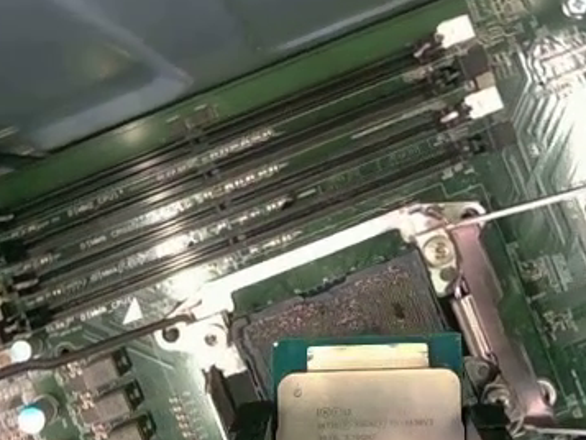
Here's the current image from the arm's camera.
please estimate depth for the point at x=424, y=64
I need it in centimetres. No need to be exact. 18 centimetres
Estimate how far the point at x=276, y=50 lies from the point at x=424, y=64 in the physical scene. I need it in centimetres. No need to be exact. 4 centimetres
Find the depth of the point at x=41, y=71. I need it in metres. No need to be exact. 0.14 metres
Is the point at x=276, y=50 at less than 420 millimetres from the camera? yes
